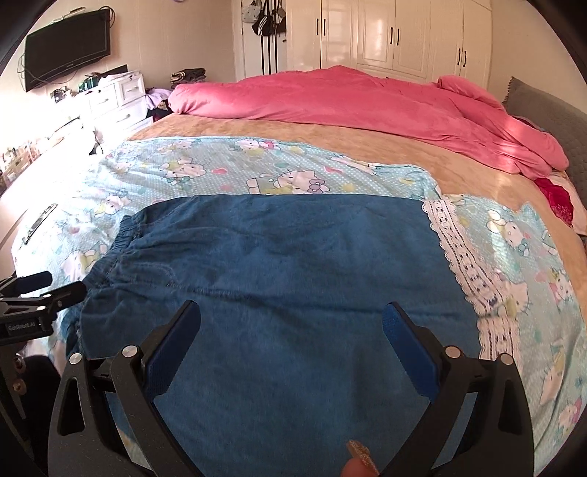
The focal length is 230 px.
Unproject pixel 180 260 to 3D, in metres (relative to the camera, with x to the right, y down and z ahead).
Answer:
(-0.125, 0.022, 0.232)

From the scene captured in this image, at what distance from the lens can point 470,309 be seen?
18.3cm

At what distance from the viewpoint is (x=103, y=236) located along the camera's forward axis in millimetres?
273

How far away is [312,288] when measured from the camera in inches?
8.13

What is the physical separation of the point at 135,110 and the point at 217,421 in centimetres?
185.3

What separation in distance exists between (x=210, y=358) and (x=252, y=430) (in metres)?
0.070

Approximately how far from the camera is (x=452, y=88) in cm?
62.1

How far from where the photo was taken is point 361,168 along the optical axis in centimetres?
39.0

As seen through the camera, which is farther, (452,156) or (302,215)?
(452,156)

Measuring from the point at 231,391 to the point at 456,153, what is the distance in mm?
823

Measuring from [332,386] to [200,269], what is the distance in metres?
0.172

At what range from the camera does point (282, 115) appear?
61.5 cm

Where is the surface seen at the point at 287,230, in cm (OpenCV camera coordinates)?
(-0.5, -1.3, 27.0)

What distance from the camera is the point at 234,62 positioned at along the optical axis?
8.241 feet

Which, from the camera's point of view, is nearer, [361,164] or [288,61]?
[361,164]

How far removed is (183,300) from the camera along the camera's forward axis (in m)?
0.196

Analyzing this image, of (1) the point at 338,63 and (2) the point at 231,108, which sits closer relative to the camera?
(2) the point at 231,108

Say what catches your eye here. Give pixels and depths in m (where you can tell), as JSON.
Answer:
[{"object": "pants", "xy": [286, 264], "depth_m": 0.225}, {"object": "dark screen", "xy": [68, 48]}, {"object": "pink duvet", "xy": [367, 110], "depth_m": 0.568}]
